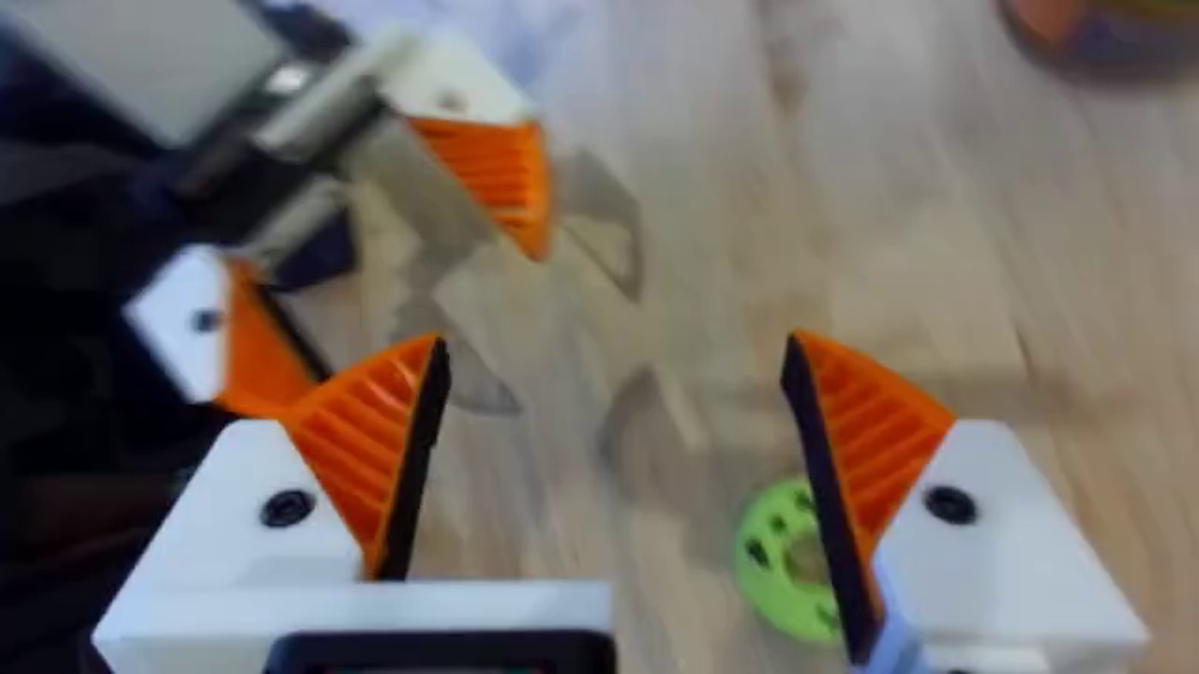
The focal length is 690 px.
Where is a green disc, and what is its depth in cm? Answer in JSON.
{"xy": [780, 568], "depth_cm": 37.4}
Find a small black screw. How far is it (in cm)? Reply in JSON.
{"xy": [289, 506], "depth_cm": 14.0}
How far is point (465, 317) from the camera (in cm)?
45.0
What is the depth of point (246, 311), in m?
0.28
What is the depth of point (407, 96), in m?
0.27
